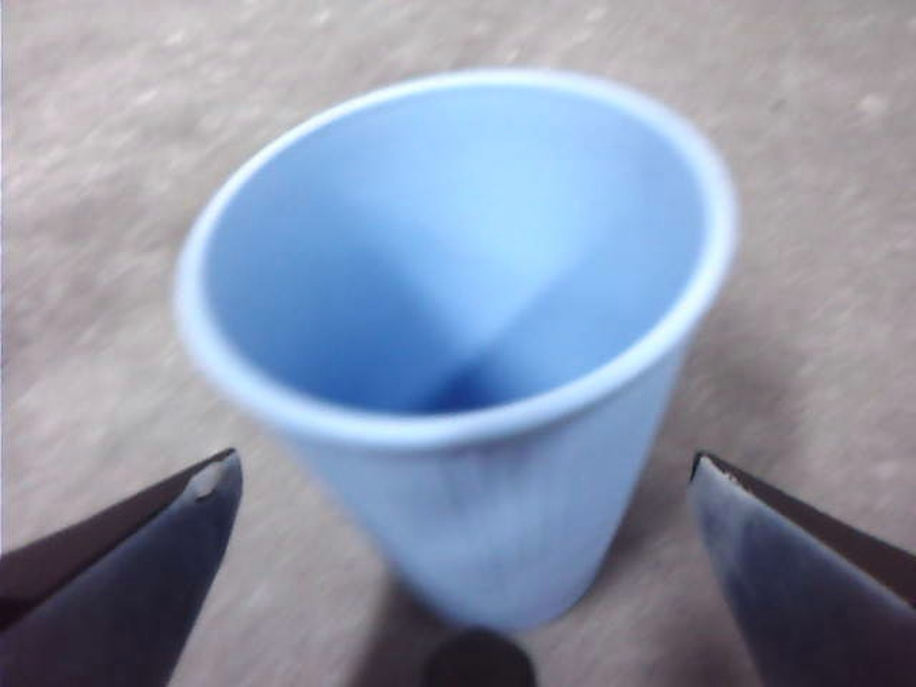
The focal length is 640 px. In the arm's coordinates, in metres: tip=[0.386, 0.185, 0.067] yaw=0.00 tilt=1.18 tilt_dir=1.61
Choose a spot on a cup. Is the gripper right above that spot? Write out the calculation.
Cup: at (452, 285)
Where the gripper would land: (484, 583)
Offset right in the picture ≈ -0.003 m
Offset up in the picture ≈ 0.038 m
Picture right, in the arm's axes = (cos(yaw), sin(yaw)) = (cos(0.00), sin(0.00)) = (1.000, 0.000)
Picture up, in the arm's axes = (-sin(yaw), cos(yaw)) = (0.000, 1.000)
Move = offset right * picture right + offset up * picture up = -0.003 * (1.000, 0.000) + 0.038 * (0.000, 1.000) = (-0.003, 0.038) m
Goal = tip + move = (0.386, 0.185) + (-0.003, 0.038) = (0.383, 0.223) m
Length of the move = sqrt((-0.003)^2 + 0.038^2) = 0.038 m
Lined up (within 0.02 m)? 0.038 >= 0.02, so no
